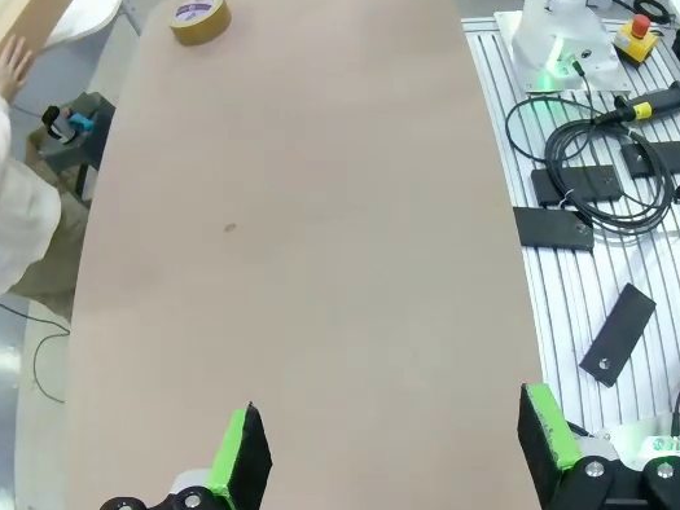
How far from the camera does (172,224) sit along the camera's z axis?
61.3cm

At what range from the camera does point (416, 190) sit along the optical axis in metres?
0.574

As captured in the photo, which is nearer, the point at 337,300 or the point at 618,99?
the point at 337,300

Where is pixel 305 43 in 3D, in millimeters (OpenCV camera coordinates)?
(-58, -347, 717)

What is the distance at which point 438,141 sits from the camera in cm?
59.8

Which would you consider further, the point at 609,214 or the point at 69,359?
the point at 609,214

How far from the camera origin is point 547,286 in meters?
0.648

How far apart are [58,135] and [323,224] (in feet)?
4.226

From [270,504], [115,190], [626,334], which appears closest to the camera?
[270,504]

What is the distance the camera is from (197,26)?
73.1 cm

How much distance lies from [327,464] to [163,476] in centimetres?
19.7

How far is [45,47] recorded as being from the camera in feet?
3.029

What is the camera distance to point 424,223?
0.555 m

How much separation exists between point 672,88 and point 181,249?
2.962 feet

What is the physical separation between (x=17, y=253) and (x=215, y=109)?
487mm

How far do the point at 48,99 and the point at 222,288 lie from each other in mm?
2332

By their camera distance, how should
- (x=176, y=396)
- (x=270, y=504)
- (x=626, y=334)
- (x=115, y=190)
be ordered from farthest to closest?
(x=115, y=190)
(x=626, y=334)
(x=176, y=396)
(x=270, y=504)

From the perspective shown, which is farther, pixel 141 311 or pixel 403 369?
pixel 141 311

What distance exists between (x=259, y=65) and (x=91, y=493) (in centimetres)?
67.4

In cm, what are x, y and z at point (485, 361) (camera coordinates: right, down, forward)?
(15.6, 11.4, 48.0)

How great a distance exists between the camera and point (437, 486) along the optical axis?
437 millimetres

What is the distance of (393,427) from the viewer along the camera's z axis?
468 mm

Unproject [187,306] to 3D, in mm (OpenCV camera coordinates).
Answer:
(-190, 63, 561)
